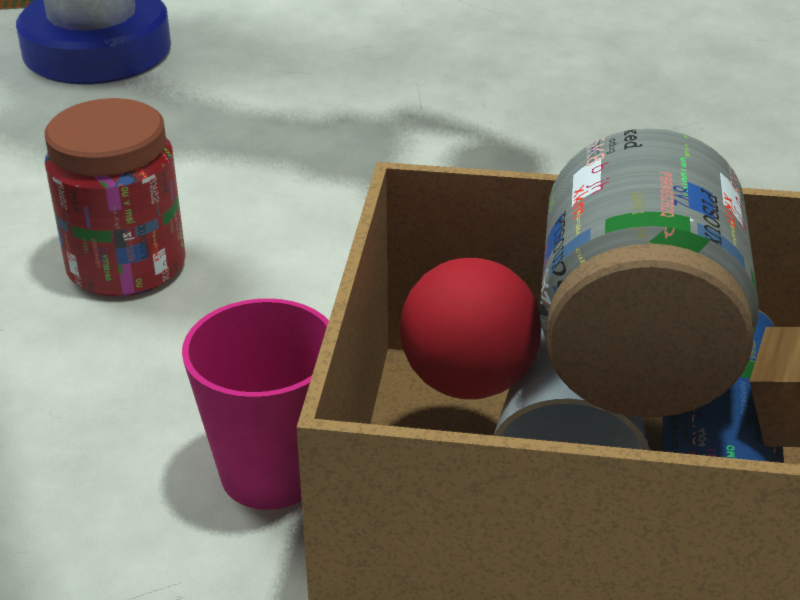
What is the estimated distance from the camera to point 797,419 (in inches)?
21.23

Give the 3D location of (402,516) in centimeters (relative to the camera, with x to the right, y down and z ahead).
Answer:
(0.1, 8.7, 51.0)

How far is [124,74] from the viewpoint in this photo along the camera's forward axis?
973mm

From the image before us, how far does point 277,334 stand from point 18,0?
243.4cm

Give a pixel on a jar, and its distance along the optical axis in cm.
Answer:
(114, 196), 70.8 cm

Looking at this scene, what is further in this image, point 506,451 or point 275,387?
point 275,387

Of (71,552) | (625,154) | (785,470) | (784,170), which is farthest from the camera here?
(784,170)

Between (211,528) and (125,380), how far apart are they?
0.407 ft

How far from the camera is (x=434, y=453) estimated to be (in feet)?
1.60

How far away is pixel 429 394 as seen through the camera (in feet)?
2.23

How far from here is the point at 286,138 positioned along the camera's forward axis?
2.974ft

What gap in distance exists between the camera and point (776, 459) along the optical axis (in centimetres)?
55.8

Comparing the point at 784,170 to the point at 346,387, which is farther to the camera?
the point at 784,170

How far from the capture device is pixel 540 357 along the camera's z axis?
60.6 cm

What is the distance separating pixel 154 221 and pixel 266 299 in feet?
0.47

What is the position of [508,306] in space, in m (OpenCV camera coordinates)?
(0.049, 0.003, 0.573)

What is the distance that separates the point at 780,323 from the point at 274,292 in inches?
11.40

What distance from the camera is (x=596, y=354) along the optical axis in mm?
525
